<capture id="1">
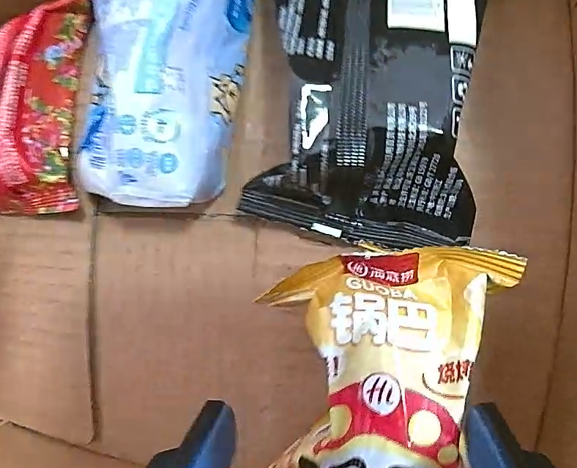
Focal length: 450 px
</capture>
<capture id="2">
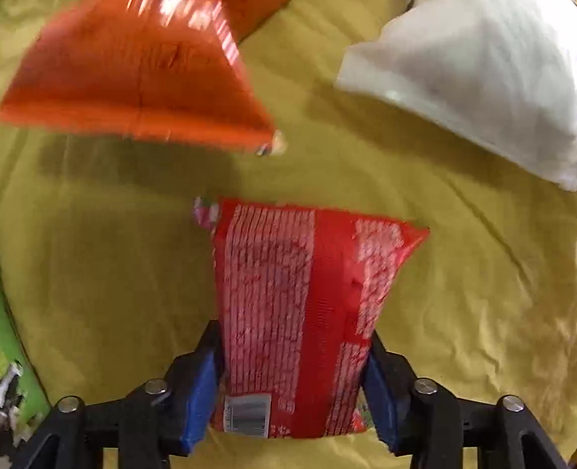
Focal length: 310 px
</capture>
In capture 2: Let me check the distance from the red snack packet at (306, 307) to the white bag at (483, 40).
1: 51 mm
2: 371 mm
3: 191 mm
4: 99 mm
4

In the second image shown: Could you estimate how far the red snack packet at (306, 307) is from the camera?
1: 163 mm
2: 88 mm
2

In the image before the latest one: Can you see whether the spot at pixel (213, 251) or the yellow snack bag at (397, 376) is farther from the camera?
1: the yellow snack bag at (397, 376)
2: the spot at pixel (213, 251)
2

